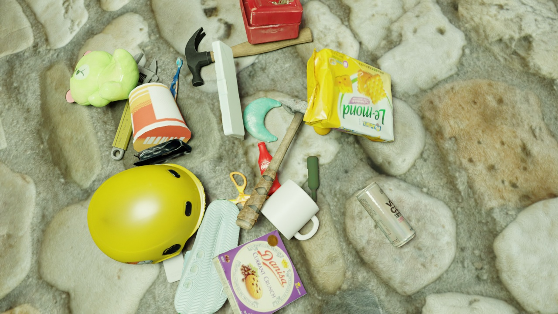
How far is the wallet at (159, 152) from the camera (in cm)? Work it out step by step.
Edges: (133, 163), (188, 144)
Physical span ≈ 12.9 cm
Span in the image = √((188 - 133)² + (163 - 144)²) = 58 px
Focal length ≈ 400 px
Depth = focal length × physical span / span in the image = 400 × 12.9 / 58 = 89.0 cm
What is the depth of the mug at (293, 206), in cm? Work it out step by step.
Edges: (274, 193), (314, 234)
Physical span ≈ 12.0 cm
Span in the image = √((314 - 274)² + (234 - 193)²) = 57 px
Depth = focal length × physical span / span in the image = 400 × 12.0 / 57 = 84.2 cm
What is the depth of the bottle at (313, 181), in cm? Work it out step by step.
Edges: (312, 155), (314, 201)
Physical span ≈ 10.0 cm
Span in the image = √((314 - 312)² + (201 - 155)²) = 46 px
Depth = focal length × physical span / span in the image = 400 × 10.0 / 46 = 87.0 cm
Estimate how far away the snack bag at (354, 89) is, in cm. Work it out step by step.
Edges: (325, 48), (325, 134)
Physical span ≈ 18.0 cm
Span in the image = 134 - 48 = 86 px
Depth = focal length × physical span / span in the image = 400 × 18.0 / 86 = 83.7 cm
